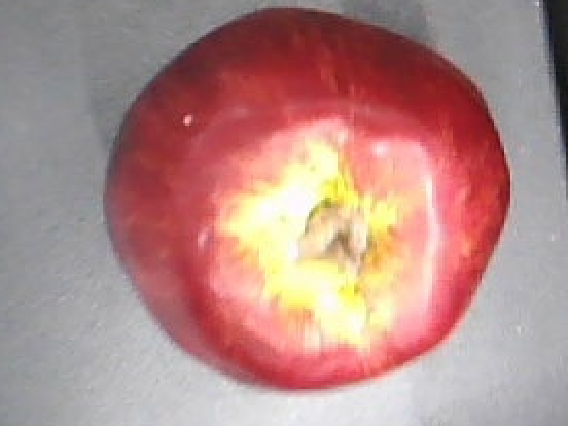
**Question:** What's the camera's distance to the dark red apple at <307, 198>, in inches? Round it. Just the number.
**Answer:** 7

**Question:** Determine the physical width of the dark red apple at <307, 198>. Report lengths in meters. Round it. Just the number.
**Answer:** 0.07

